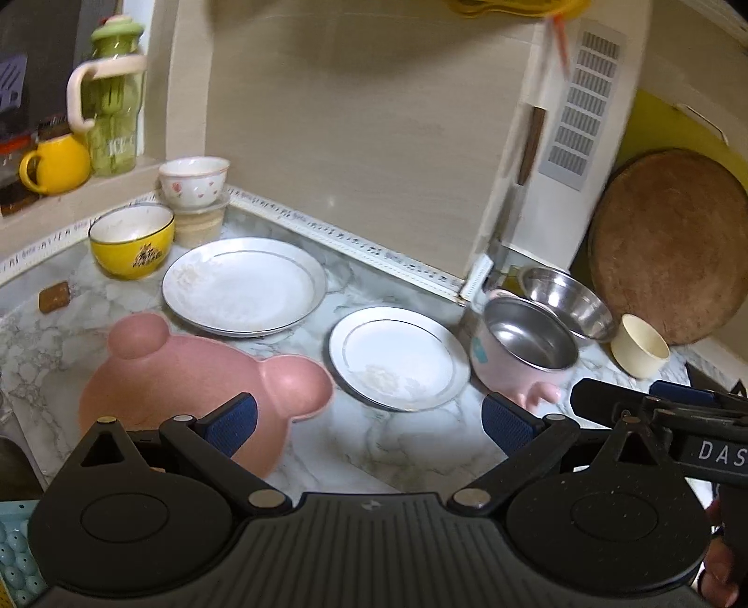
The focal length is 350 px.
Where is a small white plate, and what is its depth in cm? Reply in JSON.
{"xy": [399, 358], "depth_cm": 39.1}
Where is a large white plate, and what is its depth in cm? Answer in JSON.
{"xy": [243, 286], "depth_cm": 43.9}
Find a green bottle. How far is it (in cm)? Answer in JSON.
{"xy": [111, 94], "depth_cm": 32.6}
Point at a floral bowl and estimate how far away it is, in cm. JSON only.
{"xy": [192, 181], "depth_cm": 41.6}
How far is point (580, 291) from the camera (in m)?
0.524
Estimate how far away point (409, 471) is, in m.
0.283
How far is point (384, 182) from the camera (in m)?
0.401
